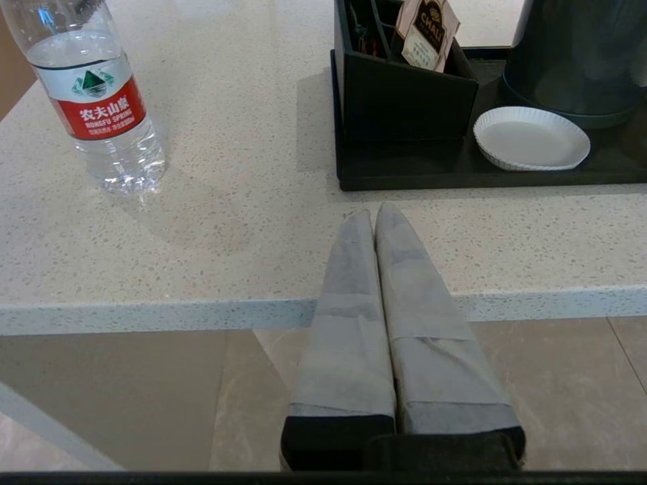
From where this photo was taken, how far away is the bottle at column 97, row 101 (centimeters)? Leave out the unit. Answer: 30.4
From where this photo was taken, how far away is point column 357, row 75 (centimeters)? Leave out the unit. Answer: 35.9
From where this photo was taken, how far away is point column 557, row 199 (centimeters)? Leave out the unit. Answer: 36.0
From where this photo was taken, how far away is point column 633, row 399 (centimeters)? Leave out the unit. Answer: 107.5
From where this photo was taken, how far away is point column 594, row 29 (centimeters)? Leave out the unit. Answer: 37.2
From where this photo was taken, how far away is point column 25, row 127 (centimeters)? Leave out the unit. Answer: 45.5
